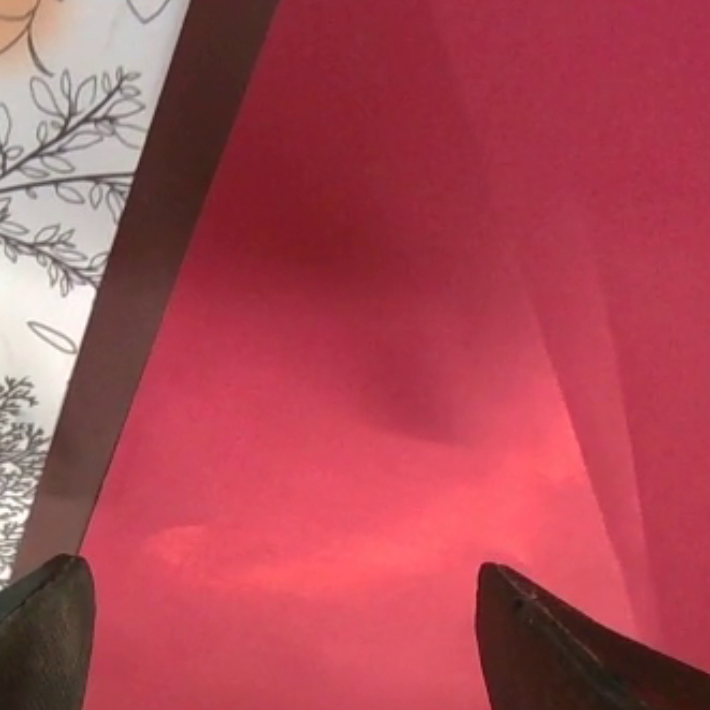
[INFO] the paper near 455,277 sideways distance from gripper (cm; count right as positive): 3
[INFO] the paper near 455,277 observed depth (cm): 15
